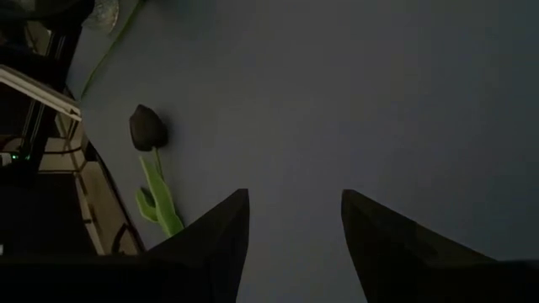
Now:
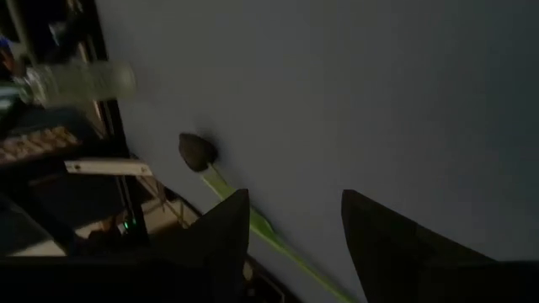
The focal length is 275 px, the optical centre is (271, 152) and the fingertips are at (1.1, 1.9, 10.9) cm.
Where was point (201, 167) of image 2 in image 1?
[144, 148]
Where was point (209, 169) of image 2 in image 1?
[151, 153]
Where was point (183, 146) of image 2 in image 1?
[136, 119]
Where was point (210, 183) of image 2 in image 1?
[145, 166]
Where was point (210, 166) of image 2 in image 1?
[154, 150]
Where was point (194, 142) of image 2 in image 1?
[150, 119]
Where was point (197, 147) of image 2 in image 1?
[150, 126]
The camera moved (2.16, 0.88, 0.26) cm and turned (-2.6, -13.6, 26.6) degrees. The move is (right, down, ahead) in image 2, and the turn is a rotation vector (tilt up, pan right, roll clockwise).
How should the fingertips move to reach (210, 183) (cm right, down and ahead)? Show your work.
In image 1: (145, 166)
Lens distortion: small
With the camera's turn undone = (145, 166) rotated by (2.6, 13.6, -26.6) degrees = (231, 190)
Parallax in x = 231 - 210 = 21 px
Pixels from centre = 231 - 271 = -40 px
Depth = (focal length * move right - pixels from centre * move ahead) / parallax = (275 * 2.16 - (-40) * 0.26) / 21 = (594 - (-10.4)) / 21 = 604.4 / 21 = 28.8 cm
Right of the camera = (x - centre x) * depth / focal length = (210 - 271) * 28.8 / 275 = -6.4 cm
Down from the camera = (y - centre y) * depth / focal length = (183 - 152) * 28.8 / 275 = 3.2 cm
From the fingertips = (right, down, depth) - fingertips = (-6.4, 3.2, 28.8) - (1.1, 1.9, 10.9) = (-7.5, 1.3, 17.9) cm
If I closed now, would that point be between the fingertips? no
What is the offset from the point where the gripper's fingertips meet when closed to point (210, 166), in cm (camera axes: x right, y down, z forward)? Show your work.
In image 1: (154, 150)
Lens distortion: small
With the camera's turn undone = (154, 150) rotated by (2.6, 13.6, -26.6) degrees = (231, 173)
Parallax in x = 231 - 210 = 21 px
Pixels from centre = 231 - 271 = -40 px
Depth = (focal length * move right - pixels from centre * move ahead) / parallax = (275 * 2.16 - (-40) * 0.26) / 21 = (594 - (-10.4)) / 21 = 604.4 / 21 = 28.8 cm
Right of the camera = (x - centre x) * depth / focal length = (210 - 271) * 28.8 / 275 = -6.4 cm
Down from the camera = (y - centre y) * depth / focal length = (166 - 152) * 28.8 / 275 = 1.5 cm
From the fingertips = (right, down, depth) - fingertips = (-6.4, 1.5, 28.8) - (1.1, 1.9, 10.9) = (-7.5, -0.4, 17.9) cm
If I closed now, would that point be between the fingertips? no
